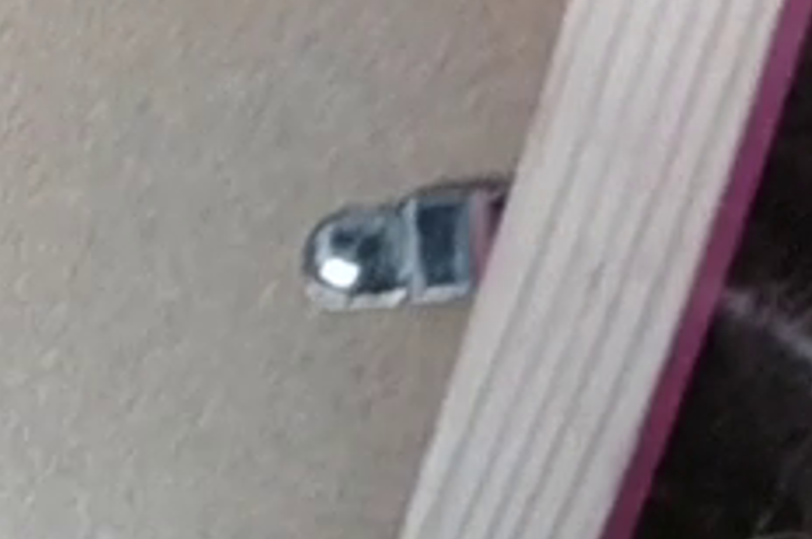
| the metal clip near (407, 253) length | 15 mm |
